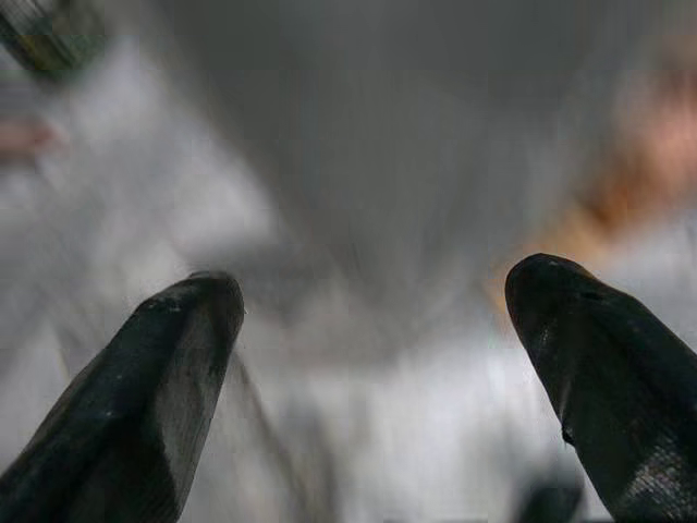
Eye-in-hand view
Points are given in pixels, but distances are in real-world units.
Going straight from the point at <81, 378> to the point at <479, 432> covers twenty-five inches.
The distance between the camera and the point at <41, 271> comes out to thirty-five inches.
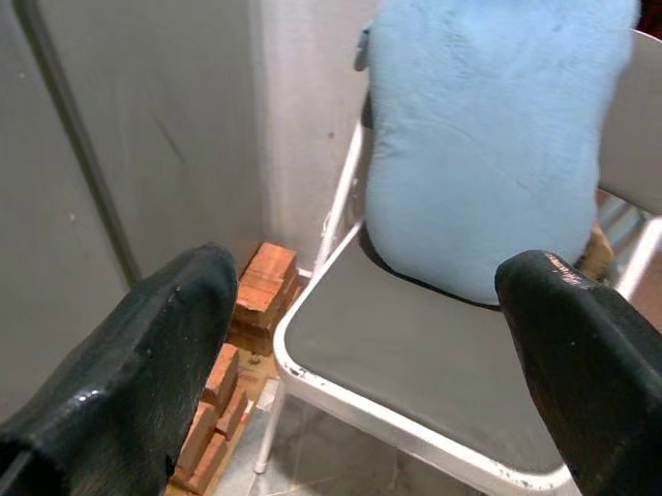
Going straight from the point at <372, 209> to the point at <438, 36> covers ten inches.
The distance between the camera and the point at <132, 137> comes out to nineteen inches.
